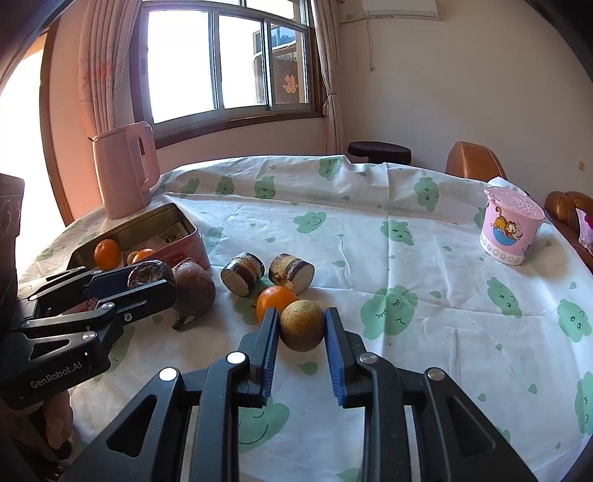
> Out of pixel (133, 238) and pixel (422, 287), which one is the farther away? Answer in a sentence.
Given pixel (133, 238) and pixel (422, 287), the farther one from the lens is pixel (133, 238).
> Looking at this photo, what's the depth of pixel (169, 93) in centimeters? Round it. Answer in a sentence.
Pixel (169, 93) has a depth from the camera of 96 centimeters.
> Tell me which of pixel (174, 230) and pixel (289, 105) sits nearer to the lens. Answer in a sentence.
The nearer to the camera, of pixel (174, 230) and pixel (289, 105), is pixel (174, 230).
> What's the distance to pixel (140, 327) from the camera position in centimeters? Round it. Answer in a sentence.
From the look of it, pixel (140, 327) is 18 centimeters from the camera.
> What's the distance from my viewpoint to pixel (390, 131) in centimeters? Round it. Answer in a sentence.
Pixel (390, 131) has a depth from the camera of 200 centimeters.
